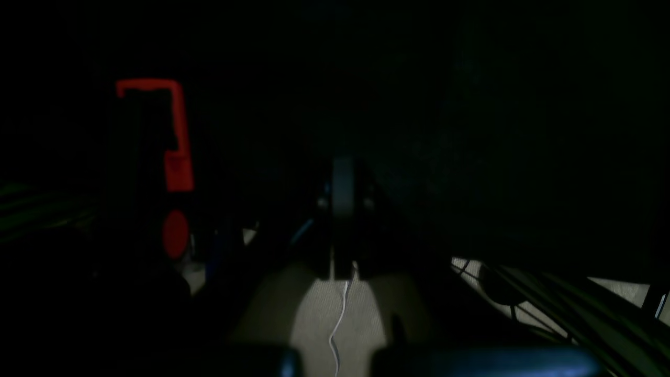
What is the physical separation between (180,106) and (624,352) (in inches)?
18.85

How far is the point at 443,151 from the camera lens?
15.6cm

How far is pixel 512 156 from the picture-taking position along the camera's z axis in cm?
15.7

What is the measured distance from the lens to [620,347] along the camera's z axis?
1.017 ft

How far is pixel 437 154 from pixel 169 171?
140 millimetres

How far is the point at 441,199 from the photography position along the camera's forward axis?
0.16m

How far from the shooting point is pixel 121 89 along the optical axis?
0.433 ft

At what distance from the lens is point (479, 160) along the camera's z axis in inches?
6.20

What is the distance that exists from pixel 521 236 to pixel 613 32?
0.12 meters

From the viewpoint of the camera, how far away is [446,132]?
0.504 feet

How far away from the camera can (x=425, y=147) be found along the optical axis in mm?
155

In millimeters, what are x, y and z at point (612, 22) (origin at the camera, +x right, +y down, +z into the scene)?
(142, -88, 145)

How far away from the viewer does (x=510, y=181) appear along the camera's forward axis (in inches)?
6.31

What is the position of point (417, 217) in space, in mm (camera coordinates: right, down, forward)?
(46, 15, 164)

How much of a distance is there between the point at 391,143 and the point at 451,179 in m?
0.04

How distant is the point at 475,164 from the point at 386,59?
75 mm

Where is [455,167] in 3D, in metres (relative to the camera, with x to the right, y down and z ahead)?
(0.065, -0.014, 0.158)
